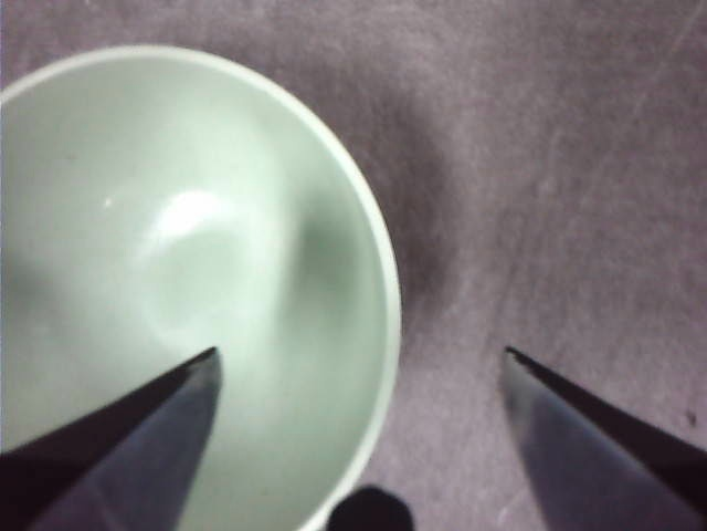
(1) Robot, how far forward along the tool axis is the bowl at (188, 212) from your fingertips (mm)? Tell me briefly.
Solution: About 54 mm.
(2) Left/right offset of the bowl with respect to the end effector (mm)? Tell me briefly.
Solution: 61 mm left to line up with the bowl.
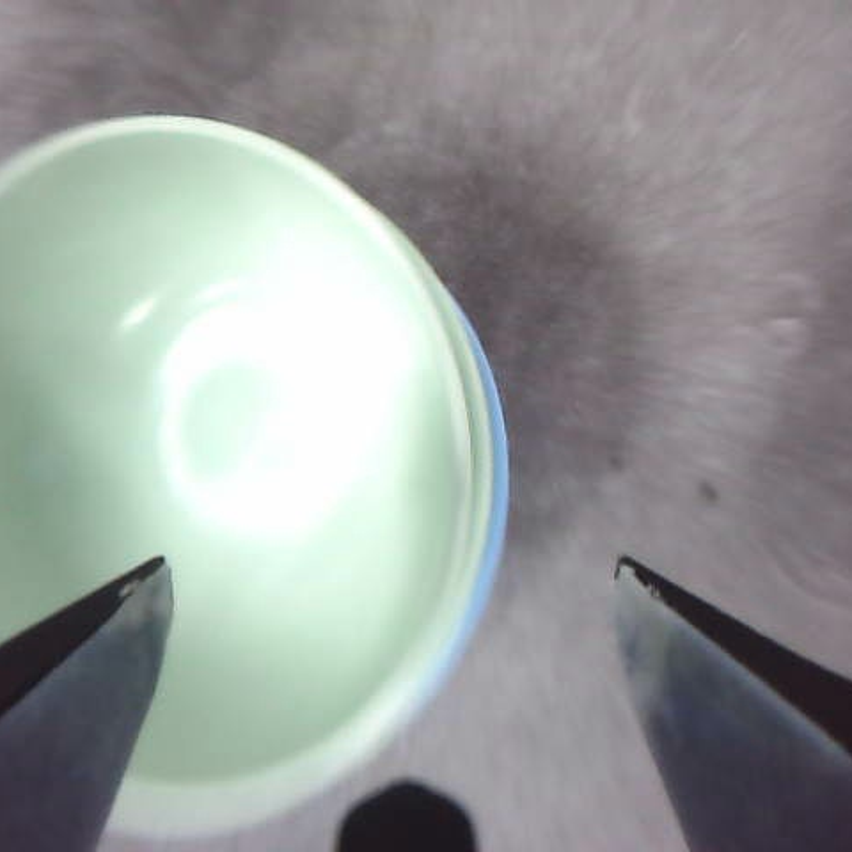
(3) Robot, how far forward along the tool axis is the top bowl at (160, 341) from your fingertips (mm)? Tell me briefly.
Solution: About 106 mm.
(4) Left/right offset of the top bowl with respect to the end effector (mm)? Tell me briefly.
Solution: 66 mm left to line up with the top bowl.
